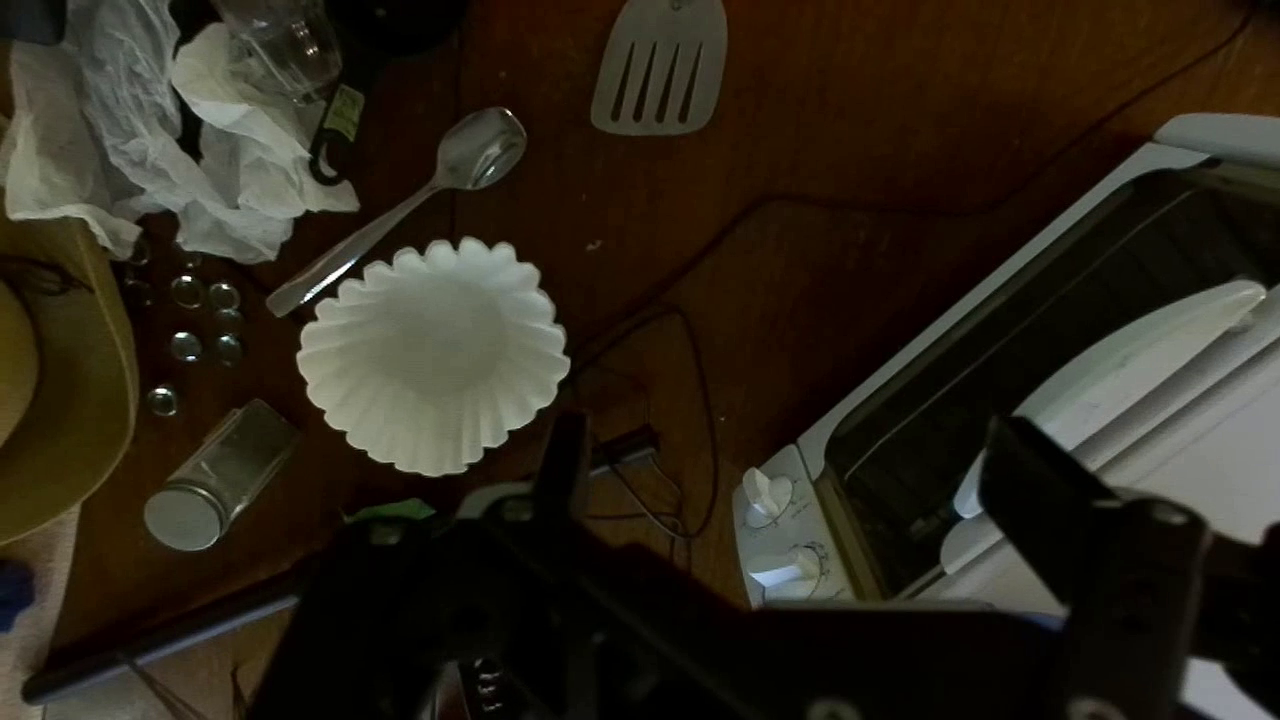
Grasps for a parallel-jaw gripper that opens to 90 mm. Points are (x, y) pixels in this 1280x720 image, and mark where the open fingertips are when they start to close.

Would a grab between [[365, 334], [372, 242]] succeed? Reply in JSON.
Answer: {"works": false, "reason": "slips"}

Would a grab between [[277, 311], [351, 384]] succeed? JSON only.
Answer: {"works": false, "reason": "finger_hits_object"}

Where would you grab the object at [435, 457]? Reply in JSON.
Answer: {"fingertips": [[325, 281], [460, 351]]}

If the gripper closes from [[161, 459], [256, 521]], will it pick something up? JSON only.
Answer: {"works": true}

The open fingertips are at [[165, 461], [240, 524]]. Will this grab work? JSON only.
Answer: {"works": true}

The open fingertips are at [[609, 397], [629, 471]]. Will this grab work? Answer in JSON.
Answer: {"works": true}

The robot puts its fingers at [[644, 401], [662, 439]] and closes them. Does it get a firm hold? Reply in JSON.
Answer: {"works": true}

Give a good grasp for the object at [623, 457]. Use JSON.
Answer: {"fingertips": [[588, 423], [665, 445]]}

